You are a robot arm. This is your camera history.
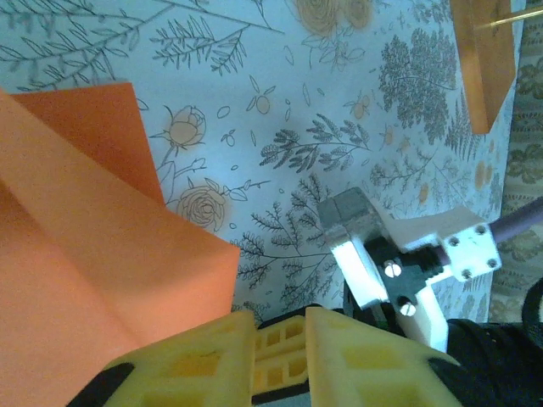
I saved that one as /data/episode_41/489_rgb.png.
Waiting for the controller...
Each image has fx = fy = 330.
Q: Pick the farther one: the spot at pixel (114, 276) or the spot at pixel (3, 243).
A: The spot at pixel (114, 276).
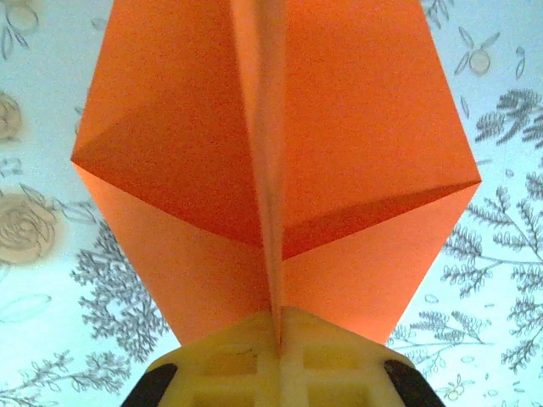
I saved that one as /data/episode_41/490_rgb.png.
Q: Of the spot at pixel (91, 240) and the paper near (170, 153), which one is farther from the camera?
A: The spot at pixel (91, 240).
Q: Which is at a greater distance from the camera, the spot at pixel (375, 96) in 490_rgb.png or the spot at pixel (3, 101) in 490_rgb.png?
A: The spot at pixel (3, 101) in 490_rgb.png.
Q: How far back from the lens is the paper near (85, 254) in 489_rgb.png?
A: 12.2 centimetres.
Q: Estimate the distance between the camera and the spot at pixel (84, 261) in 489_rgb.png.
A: 12.2 centimetres.
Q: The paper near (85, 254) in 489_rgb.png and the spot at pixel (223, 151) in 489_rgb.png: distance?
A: 7.5 centimetres.
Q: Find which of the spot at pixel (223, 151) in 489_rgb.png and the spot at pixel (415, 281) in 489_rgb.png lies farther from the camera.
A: The spot at pixel (223, 151) in 489_rgb.png.
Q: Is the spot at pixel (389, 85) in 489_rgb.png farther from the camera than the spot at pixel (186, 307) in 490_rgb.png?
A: Yes.
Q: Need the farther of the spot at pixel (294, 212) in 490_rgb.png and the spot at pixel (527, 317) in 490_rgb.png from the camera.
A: The spot at pixel (527, 317) in 490_rgb.png.
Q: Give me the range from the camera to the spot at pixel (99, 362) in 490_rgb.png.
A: 13.1 centimetres.
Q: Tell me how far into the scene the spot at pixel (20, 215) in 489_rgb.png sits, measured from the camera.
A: 10.9 centimetres.
